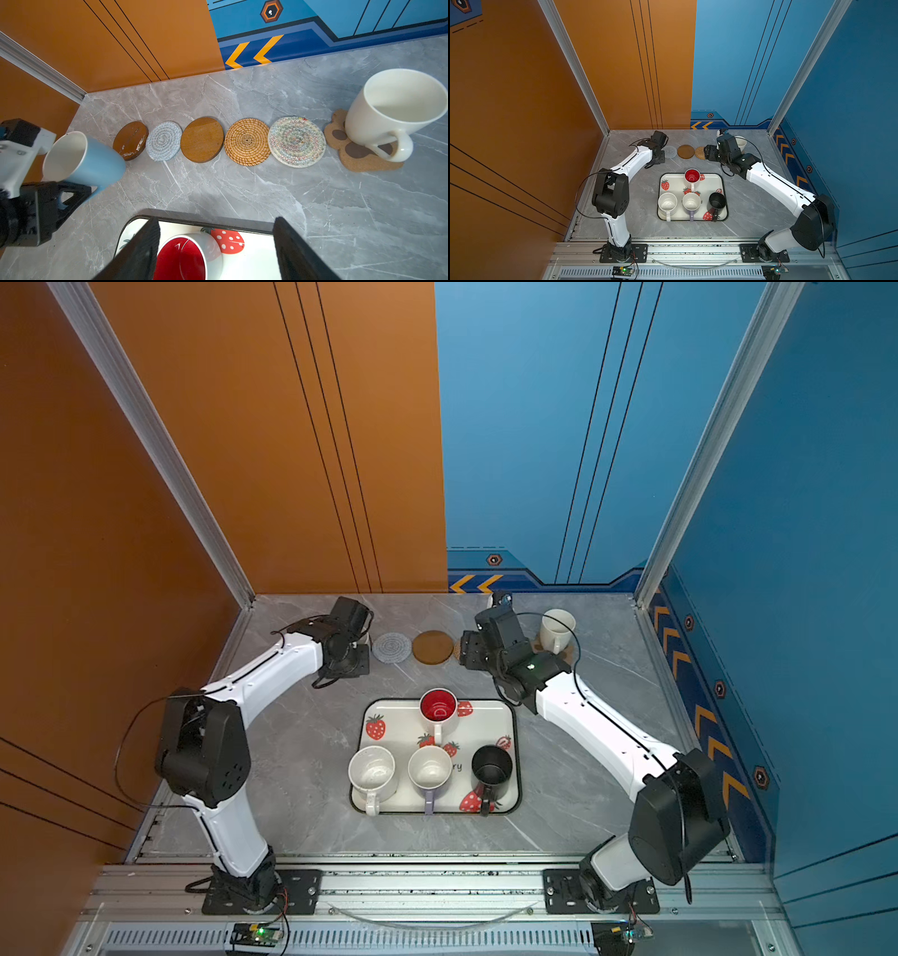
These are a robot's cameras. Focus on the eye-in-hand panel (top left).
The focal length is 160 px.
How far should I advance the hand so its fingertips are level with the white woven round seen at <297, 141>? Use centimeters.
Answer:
21.3 centimeters
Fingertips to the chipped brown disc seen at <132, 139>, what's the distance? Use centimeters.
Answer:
41.7 centimeters
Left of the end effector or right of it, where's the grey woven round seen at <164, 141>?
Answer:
left
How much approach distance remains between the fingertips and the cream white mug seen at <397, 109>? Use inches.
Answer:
6.7 inches
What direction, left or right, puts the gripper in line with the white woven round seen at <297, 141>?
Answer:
right
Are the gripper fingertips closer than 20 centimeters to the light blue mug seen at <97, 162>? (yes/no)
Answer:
no
